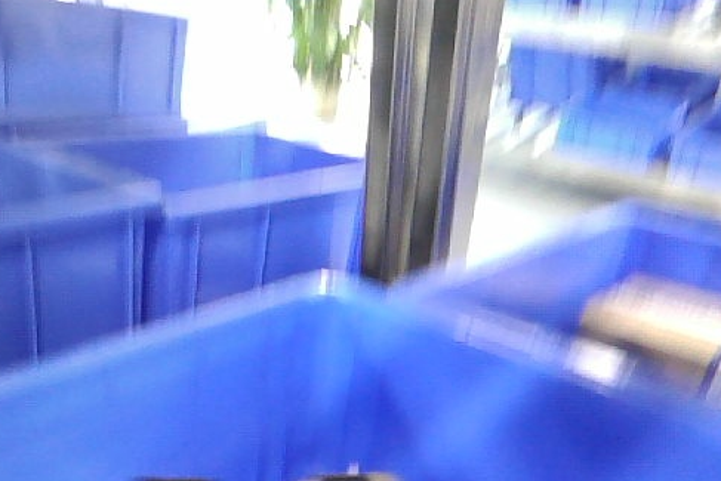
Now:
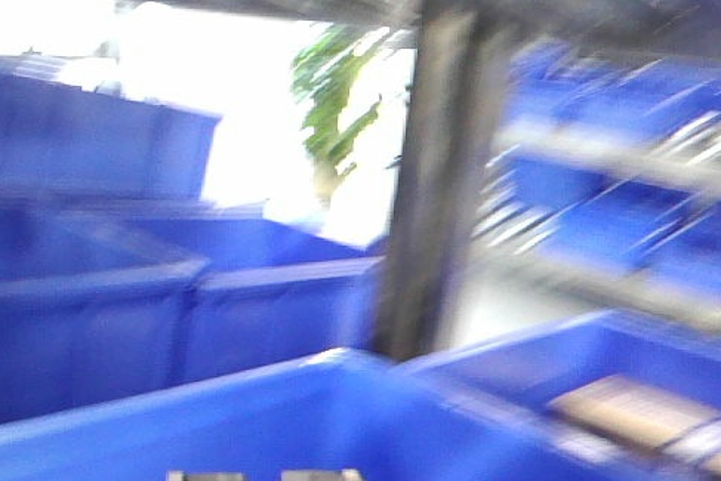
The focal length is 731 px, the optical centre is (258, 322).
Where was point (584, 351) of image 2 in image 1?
[612, 256]
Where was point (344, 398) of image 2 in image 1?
[335, 332]
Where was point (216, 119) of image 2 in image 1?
[181, 21]
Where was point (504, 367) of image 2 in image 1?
[522, 280]
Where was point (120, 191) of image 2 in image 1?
[81, 112]
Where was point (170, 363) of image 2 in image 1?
[139, 302]
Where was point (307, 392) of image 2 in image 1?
[289, 329]
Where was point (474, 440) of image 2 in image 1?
[491, 372]
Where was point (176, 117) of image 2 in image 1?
[137, 21]
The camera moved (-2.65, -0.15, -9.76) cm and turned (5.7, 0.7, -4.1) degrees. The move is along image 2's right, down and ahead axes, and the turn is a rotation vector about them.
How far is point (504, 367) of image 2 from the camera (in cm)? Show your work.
In image 1: (522, 280)
Lens distortion: small
Corrected for the turn = (522, 280) rotated by (-5.7, -0.7, 4.1) degrees = (512, 371)
Shift in x = 512 - 504 = 8 px, too small to triangulate
Estimated depth: about 74.5 cm
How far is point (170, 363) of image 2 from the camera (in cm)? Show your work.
In image 1: (139, 302)
Lens distortion: small
Corrected for the turn = (139, 302) rotated by (-5.7, -0.7, 4.1) degrees = (129, 366)
Shift in x = 129 - 170 = -41 px
Pixels from centre = 129 - 258 = -129 px
Depth = (focal length * move right - pixels from centre * move ahead) / shift = (731 * (-2.65) - (-129) * (-9.76)) / (-41) = (-1937.15 - 1259.04) / (-41) = -3196.19 / (-41) = 78.0 cm
